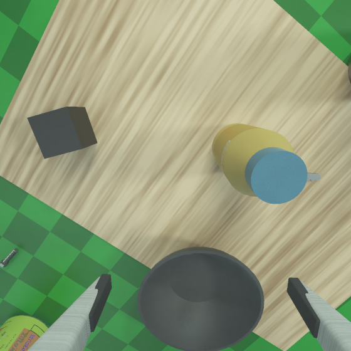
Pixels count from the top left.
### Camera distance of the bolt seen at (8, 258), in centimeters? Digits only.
26.6

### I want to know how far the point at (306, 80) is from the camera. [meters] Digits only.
0.207

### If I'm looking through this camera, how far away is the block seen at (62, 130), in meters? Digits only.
0.191

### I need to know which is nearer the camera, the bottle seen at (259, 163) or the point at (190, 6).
bottle seen at (259, 163)

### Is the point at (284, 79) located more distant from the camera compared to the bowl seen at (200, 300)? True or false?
false

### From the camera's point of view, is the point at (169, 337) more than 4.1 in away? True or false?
true

